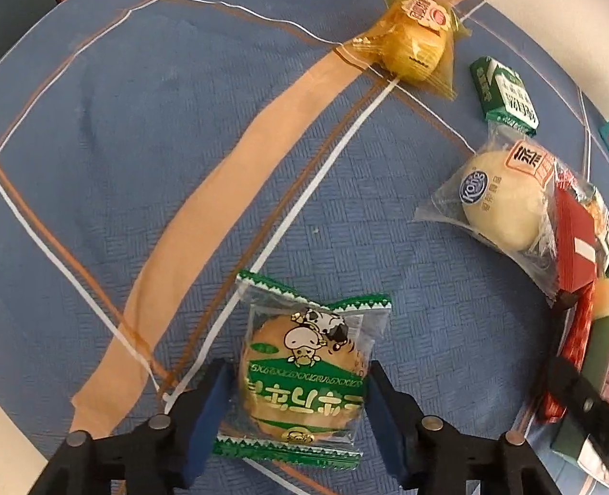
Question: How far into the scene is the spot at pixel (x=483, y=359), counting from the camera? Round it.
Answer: That's 13 cm.

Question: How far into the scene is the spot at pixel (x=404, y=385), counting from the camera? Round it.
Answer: That's 12 cm.

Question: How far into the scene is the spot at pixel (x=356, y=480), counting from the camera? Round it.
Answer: That's 10 cm.

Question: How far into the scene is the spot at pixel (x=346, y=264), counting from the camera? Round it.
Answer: That's 13 cm.

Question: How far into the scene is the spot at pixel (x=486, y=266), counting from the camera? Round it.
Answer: That's 14 cm.

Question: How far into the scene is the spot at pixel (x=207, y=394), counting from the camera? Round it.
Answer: That's 8 cm.

